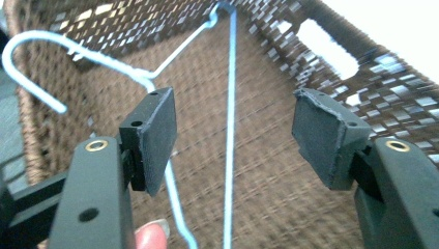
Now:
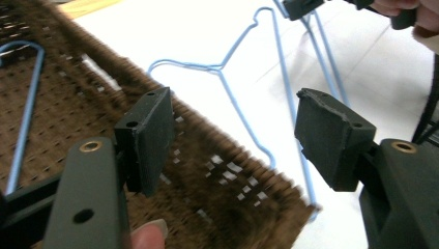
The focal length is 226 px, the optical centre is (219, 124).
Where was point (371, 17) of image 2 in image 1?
out of view
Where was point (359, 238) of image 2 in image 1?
out of view
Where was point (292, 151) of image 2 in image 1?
out of view
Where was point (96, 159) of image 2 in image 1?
on the gripper
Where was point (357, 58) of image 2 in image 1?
out of view
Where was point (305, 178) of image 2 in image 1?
out of view
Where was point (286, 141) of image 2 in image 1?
out of view
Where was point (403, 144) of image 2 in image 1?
on the gripper
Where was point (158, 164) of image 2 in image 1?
on the gripper
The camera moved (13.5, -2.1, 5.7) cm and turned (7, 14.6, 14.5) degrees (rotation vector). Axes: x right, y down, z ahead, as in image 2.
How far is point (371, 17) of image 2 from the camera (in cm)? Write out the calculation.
Match in image 1: out of view, so can't triangulate
Depth: about 46.1 cm
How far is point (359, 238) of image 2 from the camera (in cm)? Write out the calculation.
Match in image 1: out of view, so can't triangulate
Depth: about 20.7 cm
